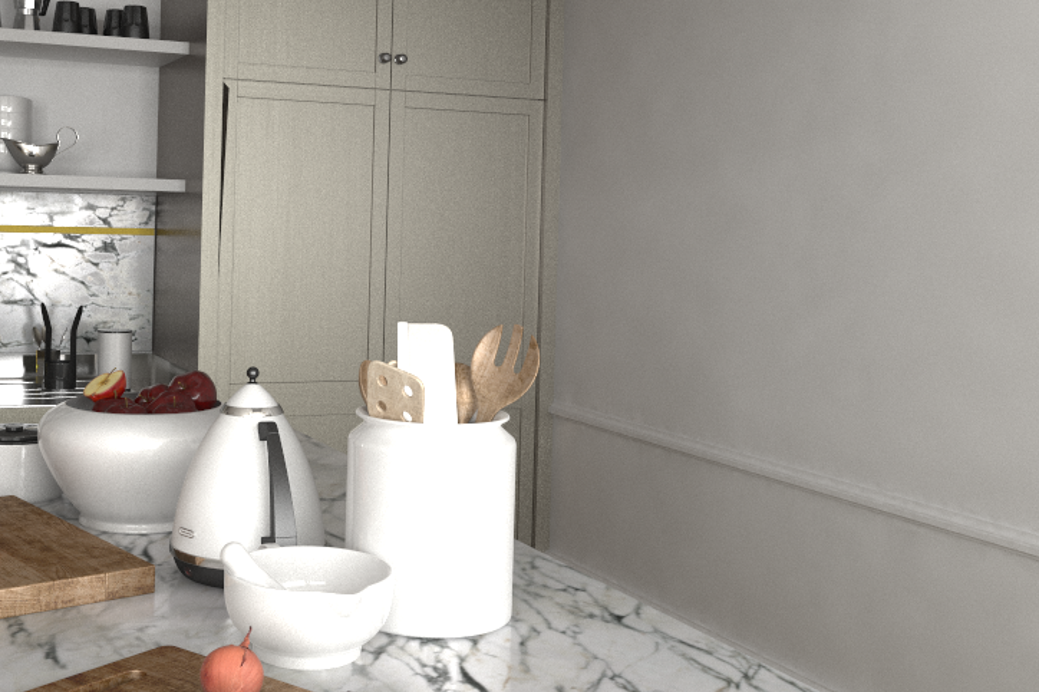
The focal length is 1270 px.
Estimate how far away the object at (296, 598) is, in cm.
119.7
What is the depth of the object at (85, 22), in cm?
349.6
